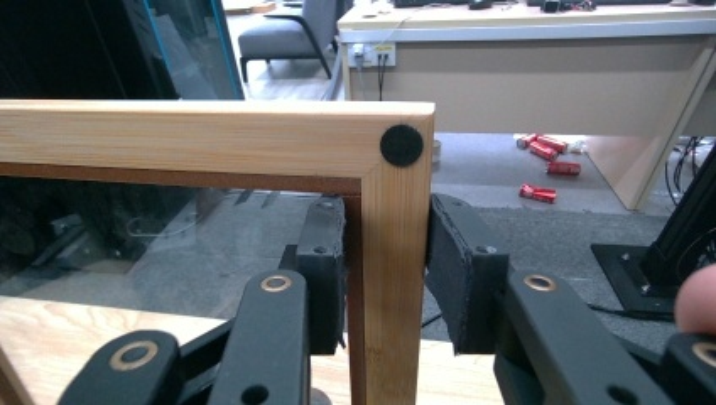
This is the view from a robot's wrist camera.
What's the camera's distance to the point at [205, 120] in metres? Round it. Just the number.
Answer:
0.1
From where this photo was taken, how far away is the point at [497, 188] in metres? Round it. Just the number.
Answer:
1.7
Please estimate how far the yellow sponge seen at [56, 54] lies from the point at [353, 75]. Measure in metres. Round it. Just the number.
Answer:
Not found
